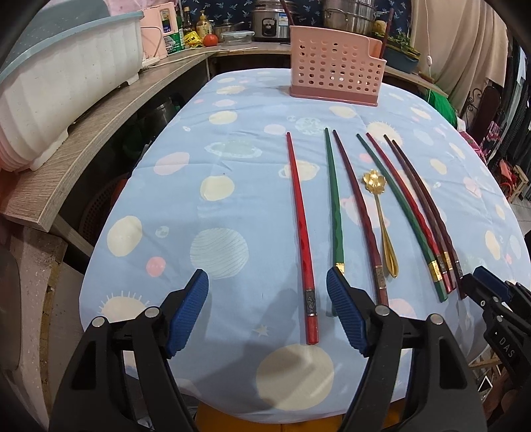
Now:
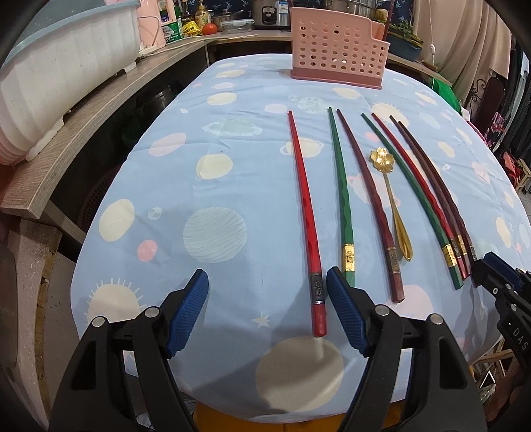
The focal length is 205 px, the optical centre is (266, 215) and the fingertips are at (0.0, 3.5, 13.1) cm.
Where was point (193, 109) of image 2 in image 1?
[196, 128]
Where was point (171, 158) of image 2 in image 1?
[175, 177]
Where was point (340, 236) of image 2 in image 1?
[331, 256]
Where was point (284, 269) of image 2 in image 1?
[282, 285]
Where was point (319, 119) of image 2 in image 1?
[316, 141]
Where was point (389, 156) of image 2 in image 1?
[380, 178]
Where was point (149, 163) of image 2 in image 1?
[154, 182]
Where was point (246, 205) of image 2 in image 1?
[247, 227]
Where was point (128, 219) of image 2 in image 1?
[136, 236]
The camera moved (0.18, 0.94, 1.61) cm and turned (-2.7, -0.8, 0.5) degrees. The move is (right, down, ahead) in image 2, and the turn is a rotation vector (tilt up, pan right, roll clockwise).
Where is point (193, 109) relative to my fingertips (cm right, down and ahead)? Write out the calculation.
In image 1: (196, 128)
Lens distortion: too large to triangulate
Depth ≈ 25.5 cm
Right of the camera ≈ -10.5 cm
Down from the camera ≈ -15.3 cm
From the fingertips = (right, down, depth) − fingertips = (-10.5, -15.3, 25.5) − (0.0, 3.5, 13.1) = (-10.5, -18.8, 12.4) cm
Is that point where the fingertips would close? no
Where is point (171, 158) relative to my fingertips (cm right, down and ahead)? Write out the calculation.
In image 1: (175, 177)
Lens distortion: too large to triangulate
Depth ≈ 19.5 cm
Right of the camera ≈ -10.1 cm
Down from the camera ≈ -6.1 cm
From the fingertips = (right, down, depth) − fingertips = (-10.1, -6.1, 19.5) − (0.0, 3.5, 13.1) = (-10.1, -9.6, 6.4) cm
Is that point where the fingertips would close? no
